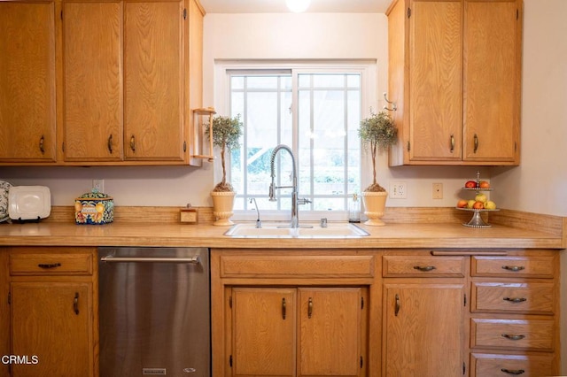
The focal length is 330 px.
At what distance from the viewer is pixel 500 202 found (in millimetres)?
2174

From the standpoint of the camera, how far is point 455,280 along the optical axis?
5.53ft

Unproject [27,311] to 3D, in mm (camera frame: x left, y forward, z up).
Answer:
(1330, 1721, -643)

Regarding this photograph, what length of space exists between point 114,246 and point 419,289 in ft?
5.20

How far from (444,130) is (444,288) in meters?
0.91

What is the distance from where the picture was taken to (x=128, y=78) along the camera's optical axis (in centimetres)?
197

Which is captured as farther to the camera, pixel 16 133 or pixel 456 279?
pixel 16 133

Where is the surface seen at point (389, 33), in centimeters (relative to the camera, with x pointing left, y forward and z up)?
(-72, 225, 106)

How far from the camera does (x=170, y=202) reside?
2312 millimetres

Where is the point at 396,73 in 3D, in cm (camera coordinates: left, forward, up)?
(-72, 212, 74)

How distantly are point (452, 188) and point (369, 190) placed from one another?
2.06ft

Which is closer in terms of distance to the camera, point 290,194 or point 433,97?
point 433,97

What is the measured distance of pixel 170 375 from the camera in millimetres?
1713

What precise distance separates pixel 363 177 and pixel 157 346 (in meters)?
1.64

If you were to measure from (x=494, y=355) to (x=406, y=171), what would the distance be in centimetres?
117

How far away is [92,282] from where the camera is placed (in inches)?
67.6

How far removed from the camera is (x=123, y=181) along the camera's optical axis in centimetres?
231

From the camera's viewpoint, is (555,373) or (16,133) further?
(16,133)

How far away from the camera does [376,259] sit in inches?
66.9

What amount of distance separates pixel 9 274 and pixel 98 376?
0.71 metres

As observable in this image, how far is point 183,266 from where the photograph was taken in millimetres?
1699
